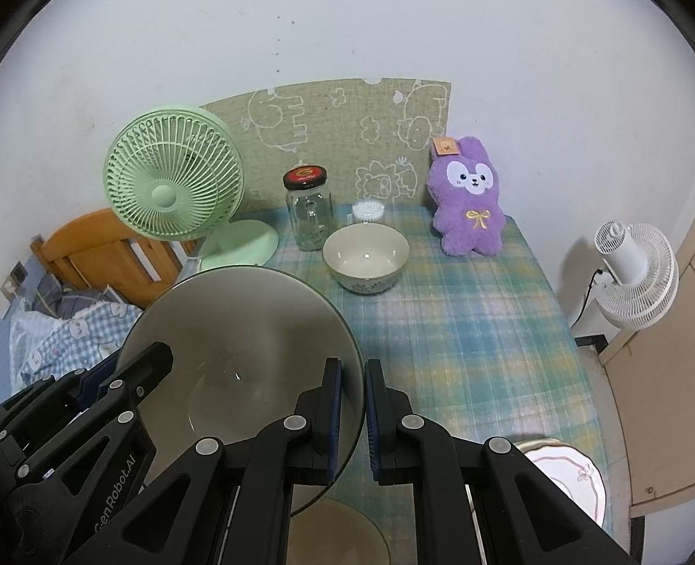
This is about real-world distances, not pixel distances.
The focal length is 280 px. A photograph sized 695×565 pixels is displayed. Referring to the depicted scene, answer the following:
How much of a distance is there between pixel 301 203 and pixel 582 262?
2.748ft

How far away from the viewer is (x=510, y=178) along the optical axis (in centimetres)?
51.0

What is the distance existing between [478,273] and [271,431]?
1.484 ft

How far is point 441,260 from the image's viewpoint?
47.2cm

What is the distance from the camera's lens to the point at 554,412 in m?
0.265

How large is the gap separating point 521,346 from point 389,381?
201 millimetres

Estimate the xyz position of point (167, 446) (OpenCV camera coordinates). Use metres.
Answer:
(-0.102, 0.090, 0.114)

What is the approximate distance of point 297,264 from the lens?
0.493 metres

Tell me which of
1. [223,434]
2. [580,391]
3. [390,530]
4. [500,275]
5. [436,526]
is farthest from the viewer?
[500,275]

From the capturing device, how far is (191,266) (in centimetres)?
51.8

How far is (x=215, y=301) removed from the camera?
0.148 meters

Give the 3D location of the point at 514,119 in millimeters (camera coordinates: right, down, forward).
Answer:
(326, -326, 414)

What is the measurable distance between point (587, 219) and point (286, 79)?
0.797 metres

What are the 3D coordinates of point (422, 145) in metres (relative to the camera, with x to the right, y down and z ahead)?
(0.144, -0.266, 0.486)

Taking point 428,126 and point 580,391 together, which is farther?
point 428,126

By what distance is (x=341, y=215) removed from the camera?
57.0cm

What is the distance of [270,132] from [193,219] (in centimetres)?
25.0

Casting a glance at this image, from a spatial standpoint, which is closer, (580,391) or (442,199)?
(580,391)

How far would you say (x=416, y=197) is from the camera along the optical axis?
573 mm

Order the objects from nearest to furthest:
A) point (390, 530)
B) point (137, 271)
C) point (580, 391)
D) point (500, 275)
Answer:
point (390, 530) < point (580, 391) < point (500, 275) < point (137, 271)

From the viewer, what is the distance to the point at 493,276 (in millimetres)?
438

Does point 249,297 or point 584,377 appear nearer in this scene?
point 249,297

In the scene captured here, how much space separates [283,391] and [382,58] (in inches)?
19.95
